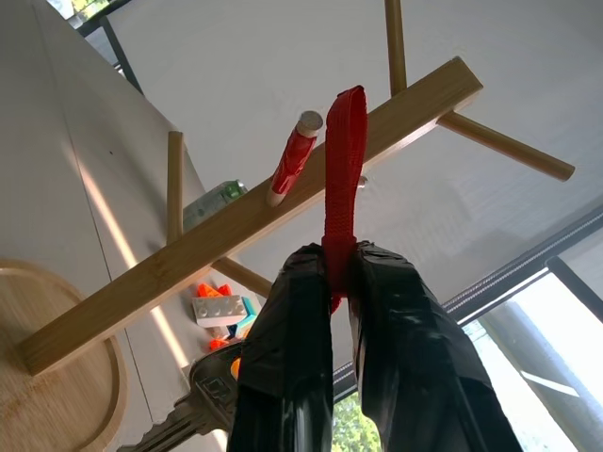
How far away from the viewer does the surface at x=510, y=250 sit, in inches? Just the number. 33.8
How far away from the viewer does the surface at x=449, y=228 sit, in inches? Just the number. 33.9
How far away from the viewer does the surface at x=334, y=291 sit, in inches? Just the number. 3.5
